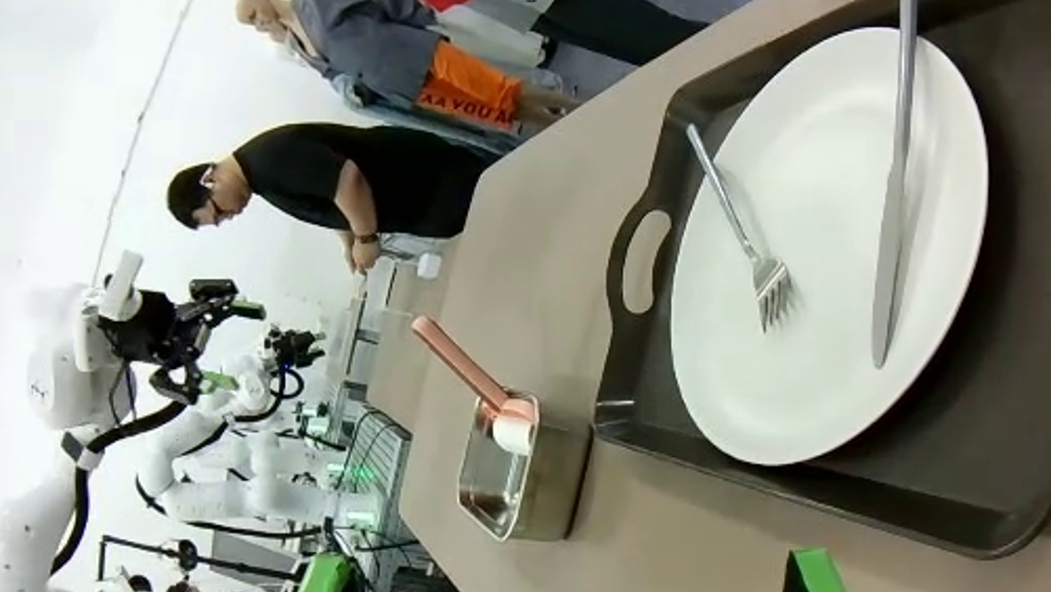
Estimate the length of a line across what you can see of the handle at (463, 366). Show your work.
Physical size ≈ 11.0 cm
Endpoints: (415, 318), (503, 406)
Size in the image = √((503 − 415)² + (406 − 318)²) = 124 px
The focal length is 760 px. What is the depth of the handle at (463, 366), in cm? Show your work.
Depth = focal length × physical size / size in the image = 760 × 11.0 / 124 = 67.4 cm
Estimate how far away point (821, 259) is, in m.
0.42
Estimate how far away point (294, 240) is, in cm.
450.6
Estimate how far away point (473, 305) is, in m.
1.09
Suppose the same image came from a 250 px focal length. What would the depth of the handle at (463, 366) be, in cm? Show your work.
Depth = focal length × physical size / size in the image = 250 × 11.0 / 124 = 22.2 cm
